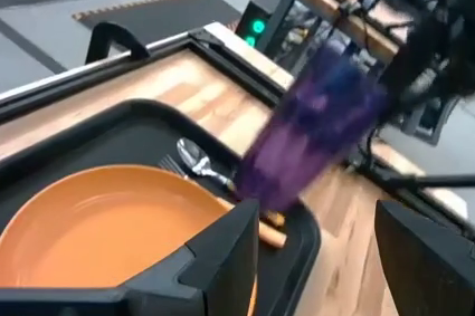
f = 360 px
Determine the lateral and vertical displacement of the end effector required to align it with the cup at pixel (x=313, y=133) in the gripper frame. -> 0.011 m right, 0.034 m down
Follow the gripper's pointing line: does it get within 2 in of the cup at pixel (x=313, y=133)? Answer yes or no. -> Yes
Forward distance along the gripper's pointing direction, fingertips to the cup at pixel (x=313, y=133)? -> 0.202 m
